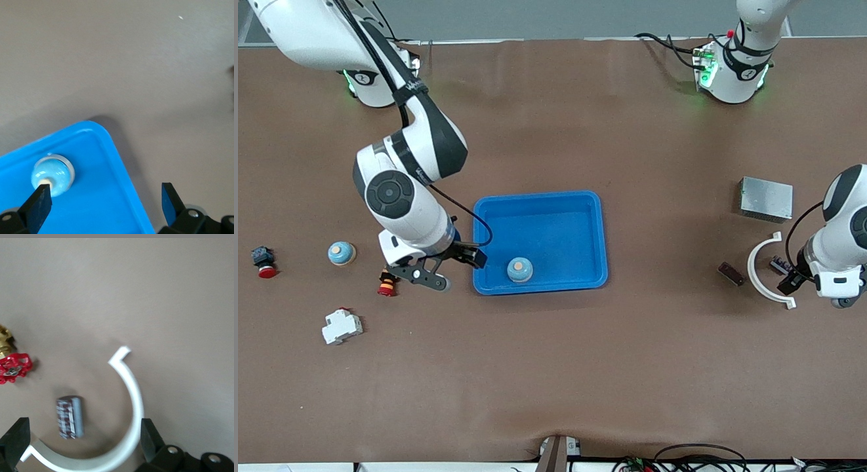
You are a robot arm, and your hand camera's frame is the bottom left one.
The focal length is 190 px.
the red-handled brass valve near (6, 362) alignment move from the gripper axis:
Left by 95 mm, then up by 50 mm
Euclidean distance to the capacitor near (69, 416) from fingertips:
69 mm
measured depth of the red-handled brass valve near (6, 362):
218 mm
